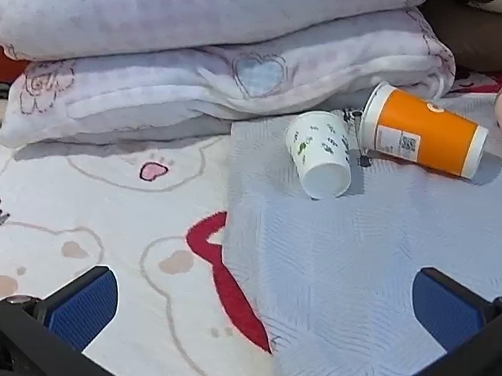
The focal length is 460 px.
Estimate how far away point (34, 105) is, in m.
0.573
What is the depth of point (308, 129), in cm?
50.3
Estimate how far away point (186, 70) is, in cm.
59.0
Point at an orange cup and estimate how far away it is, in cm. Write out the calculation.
Position in the image: (403, 126)
Opposite edges: (413, 162), (431, 102)
Size in the image = sqrt((431 - 413)^2 + (162 - 102)^2) = 63 px
Physical size ≈ 6.9 cm
Distance from the camera = focal length * physical size / size in the image = 460 * 6.9 / 63 = 50.4 cm
